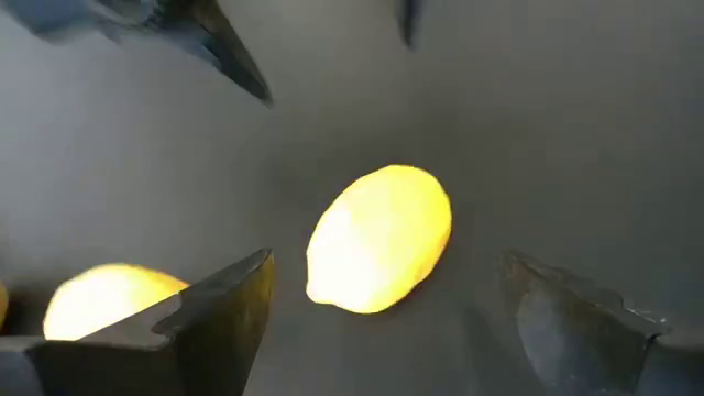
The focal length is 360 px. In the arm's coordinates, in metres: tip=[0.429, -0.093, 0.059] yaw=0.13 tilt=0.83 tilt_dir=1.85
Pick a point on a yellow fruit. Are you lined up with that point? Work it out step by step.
Yellow fruit: at (380, 237)
Spot straight below the gripper: (396, 291)
Error right in the picture ~ -0.005 m
Error up in the picture ~ 0.020 m
Picture right, in the arm's axes = (cos(yaw), sin(yaw)) = (cos(0.13), sin(0.13)) = (0.992, 0.130)
Picture up, in the arm's axes = (-sin(yaw), cos(yaw)) = (-0.130, 0.992)
Move = error right * picture right + error up * picture up = -0.005 * (0.992, 0.130) + 0.020 * (-0.130, 0.992) = (-0.008, 0.019) m
Target = tip + move = (0.429, -0.093) + (-0.008, 0.019) = (0.421, -0.074) m
Distance to move = sqrt((-0.008)**2 + 0.019**2) = 0.021 m
Lined up (within 0.02 m)? 0.021 >= 0.02, so no
